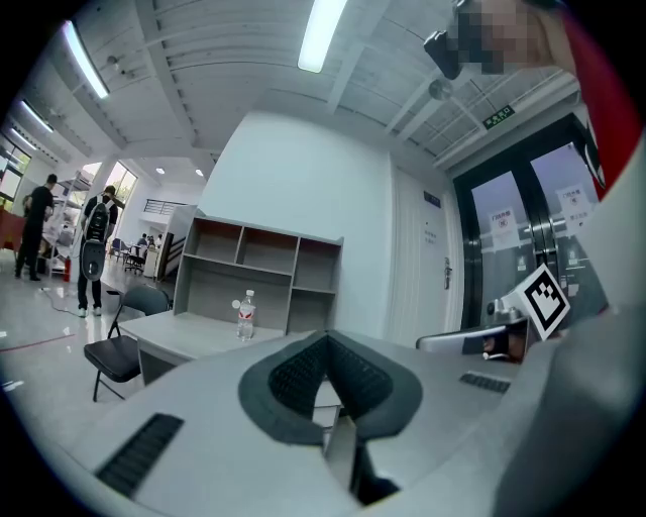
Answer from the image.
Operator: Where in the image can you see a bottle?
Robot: (245,316)
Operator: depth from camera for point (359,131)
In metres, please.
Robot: Roughly 1.236 m
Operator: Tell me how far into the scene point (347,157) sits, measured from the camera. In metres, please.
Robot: Roughly 1.136 m
